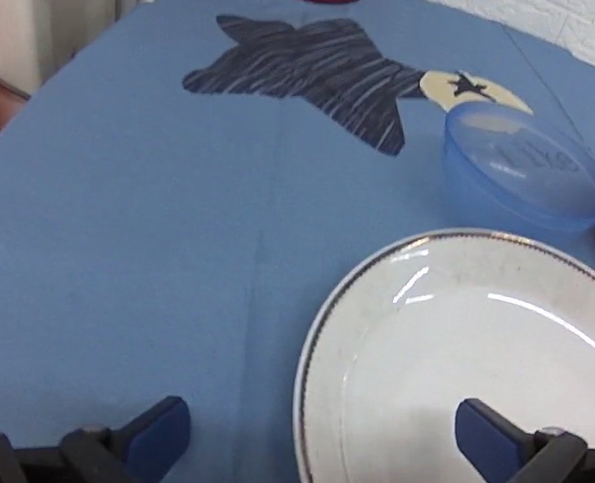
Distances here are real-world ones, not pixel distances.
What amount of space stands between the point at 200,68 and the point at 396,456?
287 mm

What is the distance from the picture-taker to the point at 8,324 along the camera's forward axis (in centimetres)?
17.1

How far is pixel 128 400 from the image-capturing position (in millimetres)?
159

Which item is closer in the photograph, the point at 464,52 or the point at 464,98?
the point at 464,98

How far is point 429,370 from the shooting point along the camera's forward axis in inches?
6.78

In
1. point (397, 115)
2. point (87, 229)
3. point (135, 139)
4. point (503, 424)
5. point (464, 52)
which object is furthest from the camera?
point (464, 52)

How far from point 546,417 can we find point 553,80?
429 millimetres

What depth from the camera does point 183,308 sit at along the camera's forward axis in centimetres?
19.1

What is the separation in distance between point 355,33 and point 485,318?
1.084 feet

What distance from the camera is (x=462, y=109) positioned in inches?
10.17

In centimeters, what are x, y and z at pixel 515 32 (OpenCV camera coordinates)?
(28.5, -28.8, 56.1)

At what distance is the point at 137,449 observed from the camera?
10.4 cm

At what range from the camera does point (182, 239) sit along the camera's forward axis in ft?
0.71

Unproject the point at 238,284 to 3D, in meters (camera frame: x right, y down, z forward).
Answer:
(-0.025, 0.018, 0.203)

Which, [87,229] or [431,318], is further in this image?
[87,229]

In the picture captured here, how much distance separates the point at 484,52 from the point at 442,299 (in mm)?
379

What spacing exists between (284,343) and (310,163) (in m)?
0.12

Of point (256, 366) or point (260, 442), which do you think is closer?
point (260, 442)

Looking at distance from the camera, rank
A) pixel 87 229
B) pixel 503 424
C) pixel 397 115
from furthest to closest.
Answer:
pixel 397 115 → pixel 87 229 → pixel 503 424

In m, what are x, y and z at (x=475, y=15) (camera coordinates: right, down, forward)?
(0.232, -0.310, 0.570)

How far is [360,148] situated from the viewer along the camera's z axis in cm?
28.7

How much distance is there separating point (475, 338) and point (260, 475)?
0.10 m

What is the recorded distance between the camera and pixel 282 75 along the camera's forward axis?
1.109 feet
